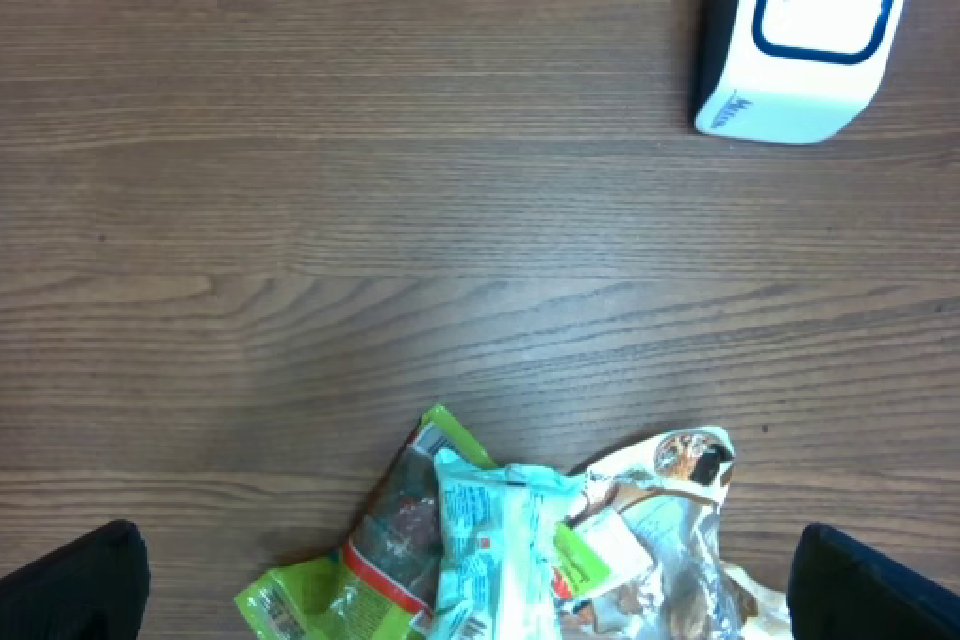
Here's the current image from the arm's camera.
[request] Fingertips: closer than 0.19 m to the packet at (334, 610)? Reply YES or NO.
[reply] NO
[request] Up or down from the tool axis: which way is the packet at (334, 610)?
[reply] down
